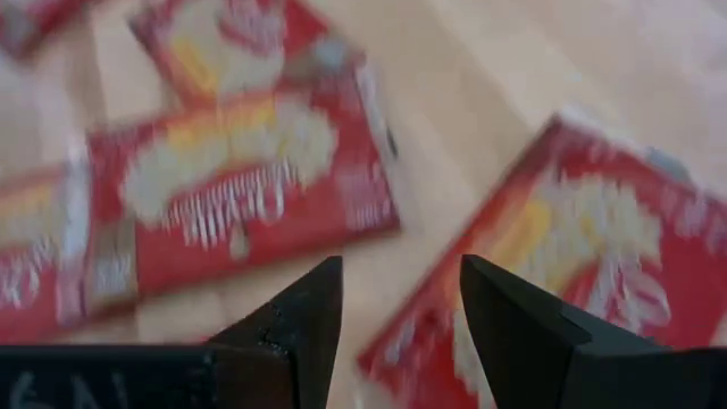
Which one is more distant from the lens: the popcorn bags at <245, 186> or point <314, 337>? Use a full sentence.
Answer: Comparing how far the popcorn bags at <245, 186> and point <314, 337> are from the camera, the farther is the popcorn bags at <245, 186>.
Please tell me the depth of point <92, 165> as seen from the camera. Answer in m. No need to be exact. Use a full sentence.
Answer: Seen from the camera, point <92, 165> lies at a depth of 0.21 meters.
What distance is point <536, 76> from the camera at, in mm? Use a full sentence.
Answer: The estimated depth of point <536, 76> from the camera is 213 millimeters.
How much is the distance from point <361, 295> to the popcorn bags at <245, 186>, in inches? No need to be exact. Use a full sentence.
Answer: Point <361, 295> and the popcorn bags at <245, 186> sit about 3 inches from each other.
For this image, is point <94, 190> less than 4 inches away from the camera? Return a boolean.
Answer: False
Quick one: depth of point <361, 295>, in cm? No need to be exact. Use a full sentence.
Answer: Relative to the camera, point <361, 295> sits at a depth of 18 centimeters.
